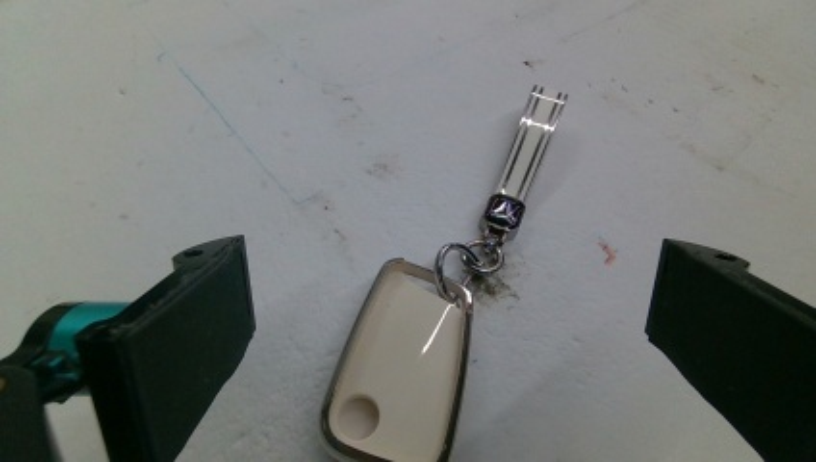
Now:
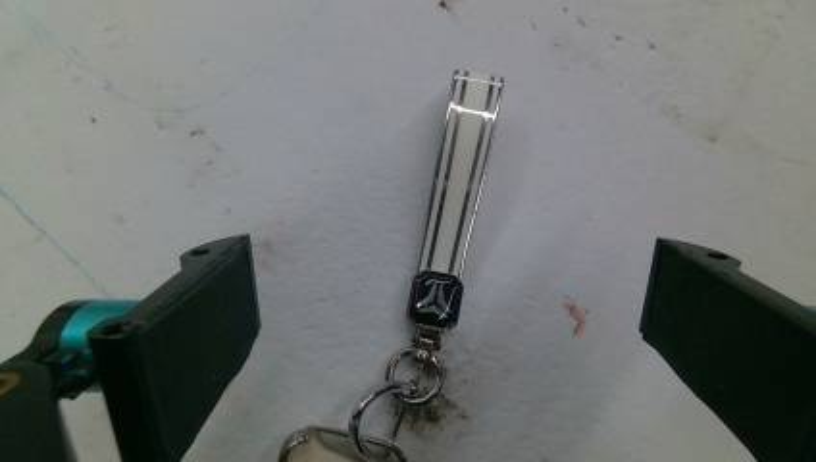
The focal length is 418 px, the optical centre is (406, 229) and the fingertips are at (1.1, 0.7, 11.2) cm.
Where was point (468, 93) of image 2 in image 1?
[538, 107]
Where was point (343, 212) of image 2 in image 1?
[441, 159]
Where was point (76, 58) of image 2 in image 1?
[277, 49]
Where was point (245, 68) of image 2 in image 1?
[387, 72]
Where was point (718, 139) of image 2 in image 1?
[725, 169]
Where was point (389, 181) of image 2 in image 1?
[477, 148]
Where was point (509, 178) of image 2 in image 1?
[563, 162]
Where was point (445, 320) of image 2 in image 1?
[510, 224]
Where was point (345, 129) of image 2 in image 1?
[450, 115]
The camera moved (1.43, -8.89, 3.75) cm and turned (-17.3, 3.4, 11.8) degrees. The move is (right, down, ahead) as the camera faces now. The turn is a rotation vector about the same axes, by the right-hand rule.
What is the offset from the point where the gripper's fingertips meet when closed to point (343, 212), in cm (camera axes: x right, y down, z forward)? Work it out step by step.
Match in image 1: (441, 159)
Lens distortion: small
Corrected for the turn = (441, 159) rotated by (17.3, -3.4, -11.8) degrees = (388, 15)
Parallax in y = 15 - 212 = -197 px
Pixels from centre = 15 - 229 = -214 px
Depth = (focal length * move down - pixels from centre * move ahead) / parallax = (418 * (-8.89) - (-214) * 3.75) / (-197) = (-3716.02 - (-802.5)) / (-197) = -2913.52 / (-197) = 14.8 cm
Right of the camera = (x - centre x) * depth / focal length = (343 - 406) * 14.8 / 418 = -2.2 cm
Down from the camera = (y - centre y) * depth / focal length = (212 - 229) * 14.8 / 418 = -0.6 cm
From the fingertips = (right, down, depth) - fingertips = (-2.2, -0.6, 14.8) - (1.1, 0.7, 11.2) = (-3.3, -1.3, 3.6) cm
Would the fingertips close on that exact spot? no
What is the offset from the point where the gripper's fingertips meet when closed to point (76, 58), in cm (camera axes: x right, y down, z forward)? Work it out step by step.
Match in image 1: (277, 49)
Lens distortion: small
Corrected for the turn = (277, 49) rotated by (17.3, -3.4, -11.8) degrees = (163, -92)
Parallax in y = -92 - 58 = -150 px
Pixels from centre = -92 - 229 = -321 px
Depth = (focal length * move down - pixels from centre * move ahead) / parallax = (418 * (-8.89) - (-321) * 3.75) / (-150) = (-3716.02 - (-1203.75)) / (-150) = -2512.27 / (-150) = 16.7 cm
Right of the camera = (x - centre x) * depth / focal length = (76 - 406) * 16.7 / 418 = -13.2 cm
Down from the camera = (y - centre y) * depth / focal length = (58 - 229) * 16.7 / 418 = -6.8 cm
From the fingertips = (right, down, depth) - fingertips = (-13.2, -6.8, 16.7) - (1.1, 0.7, 11.2) = (-14.3, -7.5, 5.5) cm
Would the fingertips close on that exact spot? no
